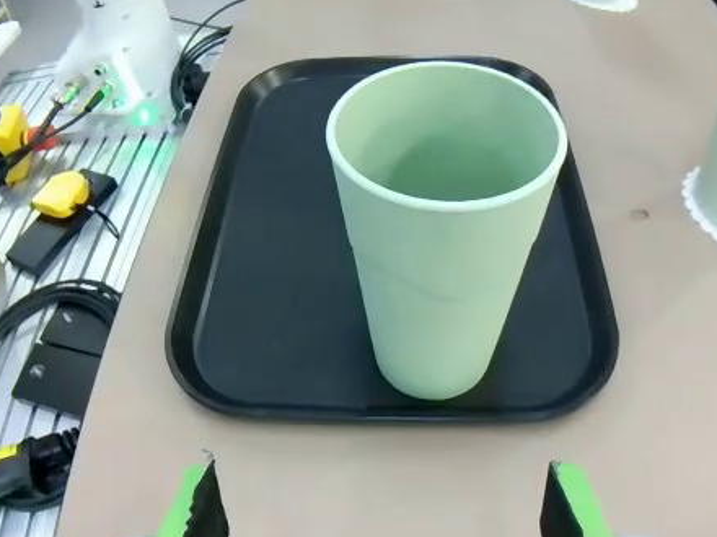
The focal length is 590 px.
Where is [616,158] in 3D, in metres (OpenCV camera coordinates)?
(0.201, -0.088, 0.424)

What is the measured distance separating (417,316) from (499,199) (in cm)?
7.5

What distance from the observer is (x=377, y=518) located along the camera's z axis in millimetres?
273

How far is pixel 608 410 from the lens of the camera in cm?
29.8

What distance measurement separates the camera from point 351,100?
219 millimetres

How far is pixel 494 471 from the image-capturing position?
0.929 ft

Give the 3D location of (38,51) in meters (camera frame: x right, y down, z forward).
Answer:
(-1.575, -1.098, 2.477)

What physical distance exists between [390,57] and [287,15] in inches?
6.07

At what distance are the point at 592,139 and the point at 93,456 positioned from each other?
423 millimetres

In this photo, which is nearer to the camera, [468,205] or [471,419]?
[468,205]

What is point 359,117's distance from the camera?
225 mm

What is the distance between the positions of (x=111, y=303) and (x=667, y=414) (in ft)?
1.57

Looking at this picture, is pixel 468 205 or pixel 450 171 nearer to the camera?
pixel 468 205

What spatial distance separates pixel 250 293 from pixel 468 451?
6.43 inches

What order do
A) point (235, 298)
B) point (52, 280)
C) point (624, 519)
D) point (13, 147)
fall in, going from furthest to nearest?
point (13, 147), point (52, 280), point (235, 298), point (624, 519)

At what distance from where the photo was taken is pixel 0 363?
51.8cm

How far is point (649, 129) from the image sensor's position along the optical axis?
1.464 ft

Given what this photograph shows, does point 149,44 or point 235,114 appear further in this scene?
point 149,44

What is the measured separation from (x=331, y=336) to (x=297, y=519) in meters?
0.11

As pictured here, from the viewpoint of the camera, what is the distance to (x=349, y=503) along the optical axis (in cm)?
27.8

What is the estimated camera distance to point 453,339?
0.828ft

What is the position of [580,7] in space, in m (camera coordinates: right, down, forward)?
(0.248, -0.299, 0.588)

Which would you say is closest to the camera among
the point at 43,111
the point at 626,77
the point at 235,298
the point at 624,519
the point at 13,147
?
the point at 624,519
